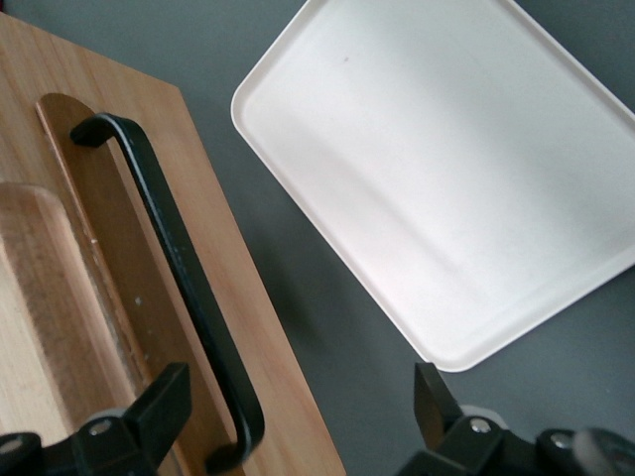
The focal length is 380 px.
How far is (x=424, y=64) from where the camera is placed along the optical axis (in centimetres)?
36.8

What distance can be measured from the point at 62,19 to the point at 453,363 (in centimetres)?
68.5

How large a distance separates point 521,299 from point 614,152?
0.486 ft

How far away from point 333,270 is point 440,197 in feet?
0.446

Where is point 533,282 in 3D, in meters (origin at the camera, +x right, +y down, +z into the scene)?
(0.195, 0.040, 0.351)

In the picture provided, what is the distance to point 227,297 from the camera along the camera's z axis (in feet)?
0.793

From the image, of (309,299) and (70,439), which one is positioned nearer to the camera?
(70,439)

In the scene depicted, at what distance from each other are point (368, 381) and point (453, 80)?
1.054ft

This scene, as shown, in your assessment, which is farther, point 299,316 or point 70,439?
point 299,316

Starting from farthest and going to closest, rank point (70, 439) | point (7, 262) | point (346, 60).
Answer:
point (346, 60), point (7, 262), point (70, 439)

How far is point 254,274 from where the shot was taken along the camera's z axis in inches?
11.03

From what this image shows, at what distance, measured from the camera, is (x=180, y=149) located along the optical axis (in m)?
0.276

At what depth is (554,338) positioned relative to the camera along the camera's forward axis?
1.143 ft

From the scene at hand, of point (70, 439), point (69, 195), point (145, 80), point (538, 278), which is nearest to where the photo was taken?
point (70, 439)

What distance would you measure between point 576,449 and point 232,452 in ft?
0.461

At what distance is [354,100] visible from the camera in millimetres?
397

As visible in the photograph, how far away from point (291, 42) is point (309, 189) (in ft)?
0.534

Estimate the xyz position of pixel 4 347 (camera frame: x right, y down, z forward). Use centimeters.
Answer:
(-14.1, 4.8, 16.8)

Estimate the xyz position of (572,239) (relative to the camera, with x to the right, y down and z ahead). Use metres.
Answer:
(0.222, 0.001, 0.336)

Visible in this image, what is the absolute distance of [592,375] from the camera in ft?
1.112

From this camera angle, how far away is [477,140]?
357 millimetres

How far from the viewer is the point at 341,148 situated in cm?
40.6
